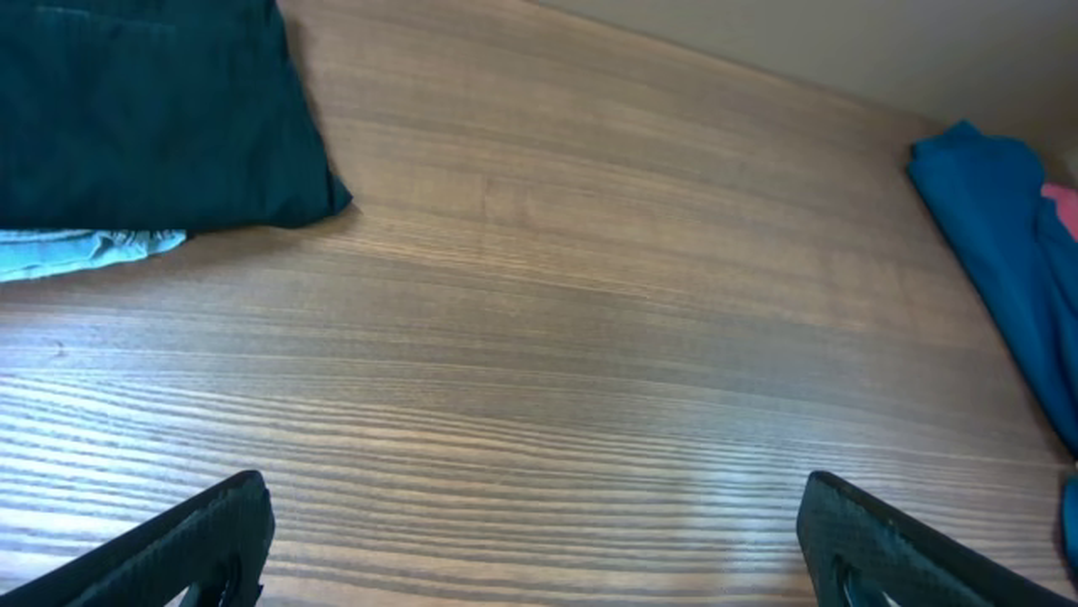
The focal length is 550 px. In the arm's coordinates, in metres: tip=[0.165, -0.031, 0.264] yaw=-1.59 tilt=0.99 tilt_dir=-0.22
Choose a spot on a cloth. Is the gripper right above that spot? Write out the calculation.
Cloth: pixel (39, 252)
Going straight down, the gripper lands at: (400, 574)
Error right in the picture ≈ -0.245 m
Error up in the picture ≈ 0.174 m
Picture right, in the arm's axes = (cos(yaw), sin(yaw)) = (cos(-1.59), sin(-1.59)) = (-0.019, -1.000)
Picture up, in the arm's axes = (-sin(yaw), cos(yaw)) = (1.000, -0.019)
Move = error right * picture right + error up * picture up = -0.245 * (-0.019, -1.000) + 0.174 * (1.000, -0.019) = (0.179, 0.242) m
Goal = tip + move = (0.165, -0.031) + (0.179, 0.242) = (0.344, 0.211) m
Distance to move = sqrt(0.179^2 + 0.242^2) = 0.301 m
Lined up (within 0.02 m)? 0.301 >= 0.02, so no
